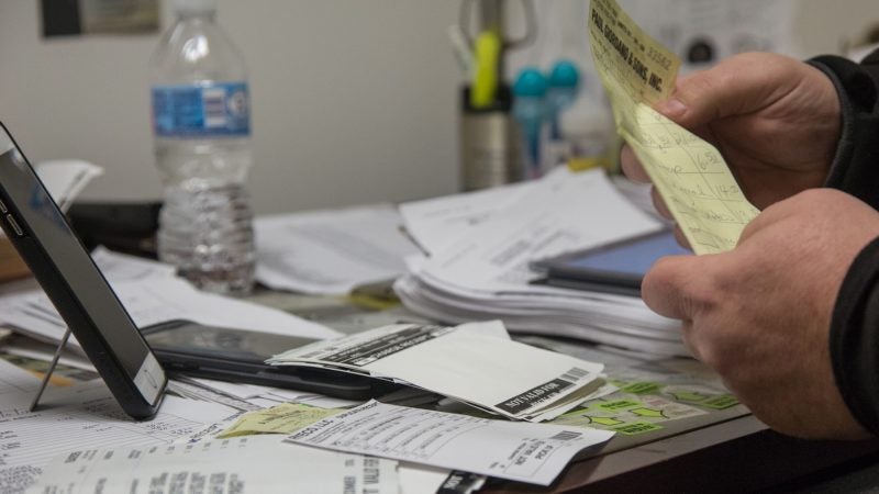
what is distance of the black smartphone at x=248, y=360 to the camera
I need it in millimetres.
801 millimetres
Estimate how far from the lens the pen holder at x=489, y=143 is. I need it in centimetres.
140.8 centimetres
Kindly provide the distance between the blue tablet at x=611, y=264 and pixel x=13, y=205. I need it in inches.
14.9 inches
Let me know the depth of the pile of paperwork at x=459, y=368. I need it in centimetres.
77.0 centimetres
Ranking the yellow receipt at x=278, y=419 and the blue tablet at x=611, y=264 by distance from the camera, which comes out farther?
The blue tablet
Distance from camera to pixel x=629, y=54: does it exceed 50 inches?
Nope
